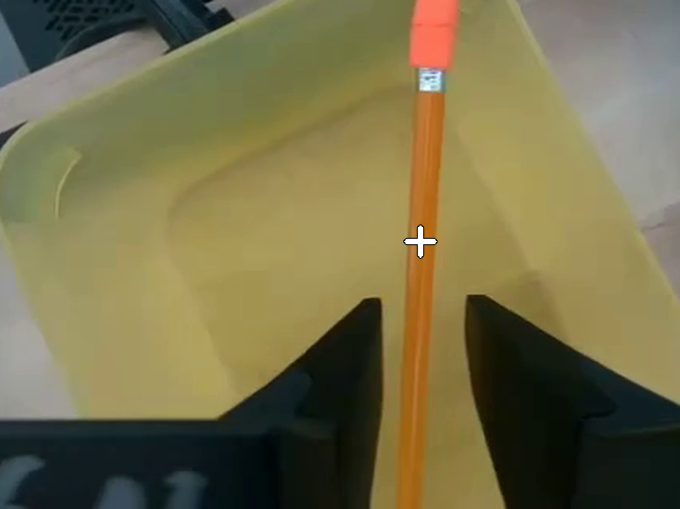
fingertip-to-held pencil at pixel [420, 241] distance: 2.0 centimeters.
